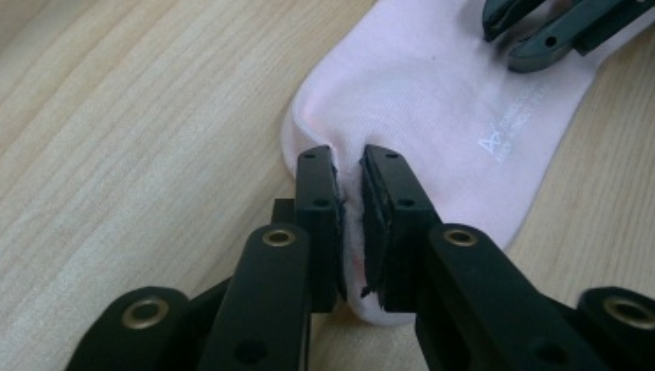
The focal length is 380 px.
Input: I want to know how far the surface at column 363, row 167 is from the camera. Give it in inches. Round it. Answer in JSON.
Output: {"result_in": 4}
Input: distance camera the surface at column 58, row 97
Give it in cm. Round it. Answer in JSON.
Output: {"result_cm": 11}
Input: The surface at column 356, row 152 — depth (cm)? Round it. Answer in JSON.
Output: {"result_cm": 10}
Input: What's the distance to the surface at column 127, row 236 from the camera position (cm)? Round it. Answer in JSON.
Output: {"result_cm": 10}
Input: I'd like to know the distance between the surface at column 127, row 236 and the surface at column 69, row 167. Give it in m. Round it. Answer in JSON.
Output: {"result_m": 0.03}
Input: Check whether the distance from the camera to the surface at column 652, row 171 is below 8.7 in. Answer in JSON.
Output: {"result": true}
